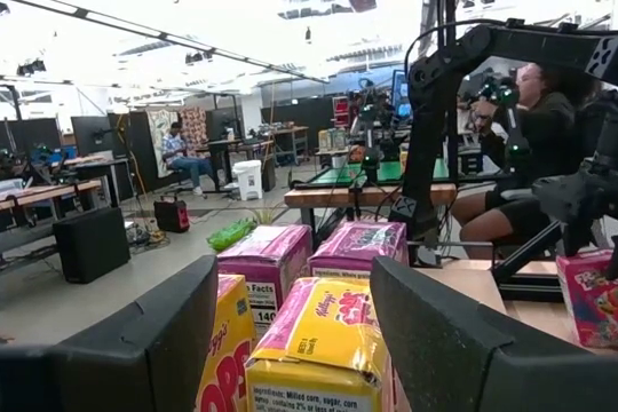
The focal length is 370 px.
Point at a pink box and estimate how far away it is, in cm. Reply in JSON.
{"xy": [595, 296], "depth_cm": 46.8}
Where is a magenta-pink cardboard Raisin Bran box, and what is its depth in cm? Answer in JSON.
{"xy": [267, 256], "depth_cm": 23.6}
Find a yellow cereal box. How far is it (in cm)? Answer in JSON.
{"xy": [317, 366], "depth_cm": 11.3}
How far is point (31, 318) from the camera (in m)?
2.910
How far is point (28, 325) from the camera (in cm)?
281.1
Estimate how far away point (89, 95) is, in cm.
530.5
